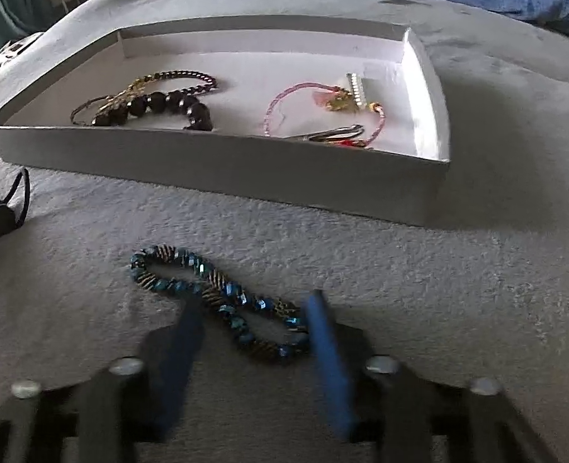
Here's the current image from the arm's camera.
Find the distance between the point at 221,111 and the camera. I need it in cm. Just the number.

21.4

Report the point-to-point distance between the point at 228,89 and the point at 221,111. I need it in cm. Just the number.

3.3

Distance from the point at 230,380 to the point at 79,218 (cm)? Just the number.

11.6

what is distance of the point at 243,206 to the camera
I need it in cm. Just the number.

15.7

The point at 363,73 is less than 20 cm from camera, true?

no

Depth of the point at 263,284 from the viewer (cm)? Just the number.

13.0

